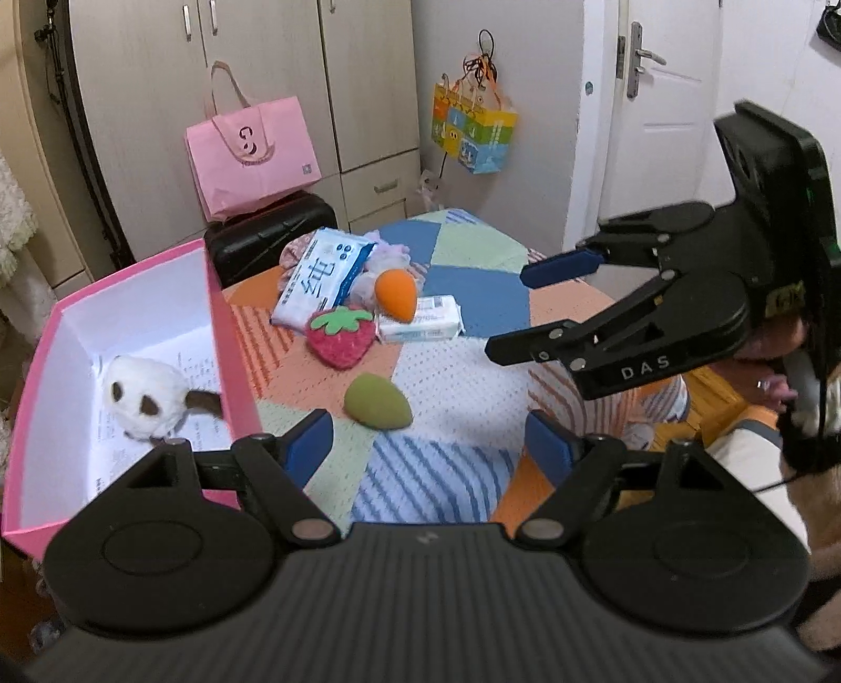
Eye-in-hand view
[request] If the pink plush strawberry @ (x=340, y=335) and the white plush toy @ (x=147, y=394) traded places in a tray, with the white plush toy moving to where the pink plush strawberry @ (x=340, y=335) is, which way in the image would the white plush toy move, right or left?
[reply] right
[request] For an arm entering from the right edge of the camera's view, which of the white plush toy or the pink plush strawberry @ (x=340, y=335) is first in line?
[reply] the pink plush strawberry
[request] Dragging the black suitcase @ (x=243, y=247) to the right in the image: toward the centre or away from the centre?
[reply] toward the centre
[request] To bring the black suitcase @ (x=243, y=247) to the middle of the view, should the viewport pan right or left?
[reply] left
